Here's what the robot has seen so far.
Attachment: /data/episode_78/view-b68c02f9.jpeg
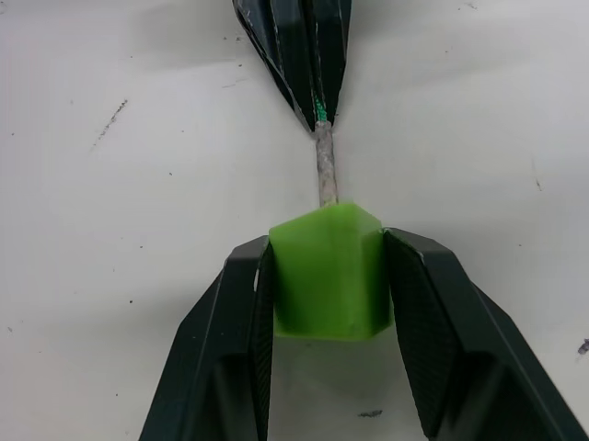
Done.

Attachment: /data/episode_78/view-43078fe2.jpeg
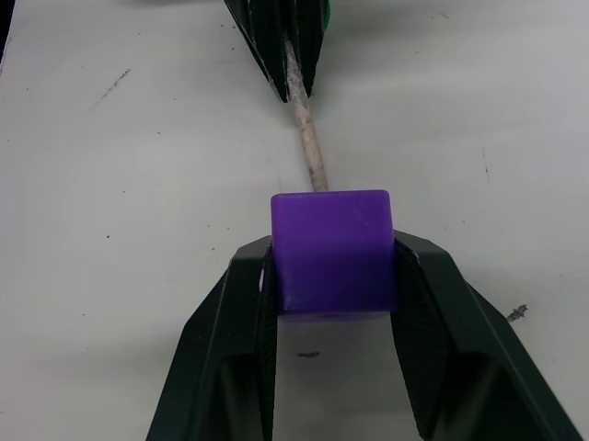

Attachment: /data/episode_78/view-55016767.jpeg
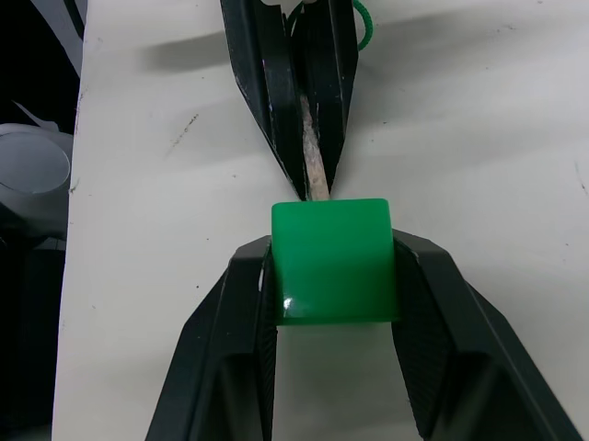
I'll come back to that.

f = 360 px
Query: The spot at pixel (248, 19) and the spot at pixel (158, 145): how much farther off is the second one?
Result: 1.2 inches
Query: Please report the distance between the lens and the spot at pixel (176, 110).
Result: 5.2 inches
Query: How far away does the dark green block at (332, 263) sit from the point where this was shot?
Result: 3.2 inches
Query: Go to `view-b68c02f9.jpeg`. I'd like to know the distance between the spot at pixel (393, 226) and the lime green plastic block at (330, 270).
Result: 1.2 inches
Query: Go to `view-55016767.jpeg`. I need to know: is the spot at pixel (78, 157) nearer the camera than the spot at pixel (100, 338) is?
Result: No
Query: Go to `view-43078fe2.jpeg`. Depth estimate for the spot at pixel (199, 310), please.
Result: 2.6 inches
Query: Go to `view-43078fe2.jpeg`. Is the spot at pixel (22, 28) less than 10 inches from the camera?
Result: Yes
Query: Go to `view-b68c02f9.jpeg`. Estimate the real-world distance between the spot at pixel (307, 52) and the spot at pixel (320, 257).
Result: 2.5 inches
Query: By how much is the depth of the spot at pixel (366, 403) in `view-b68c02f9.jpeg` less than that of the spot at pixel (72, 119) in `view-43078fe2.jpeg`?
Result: 1.4 inches
